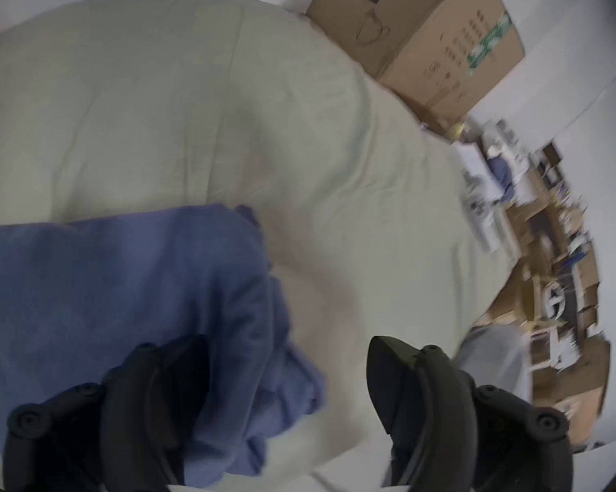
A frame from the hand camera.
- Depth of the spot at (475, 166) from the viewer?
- ~607 mm
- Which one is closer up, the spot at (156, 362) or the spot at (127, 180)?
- the spot at (156, 362)
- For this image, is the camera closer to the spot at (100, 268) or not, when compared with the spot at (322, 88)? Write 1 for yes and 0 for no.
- 1
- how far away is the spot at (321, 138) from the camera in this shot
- ~275 mm
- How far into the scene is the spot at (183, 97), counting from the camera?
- ~199 mm
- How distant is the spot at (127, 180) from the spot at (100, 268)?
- ~76 mm
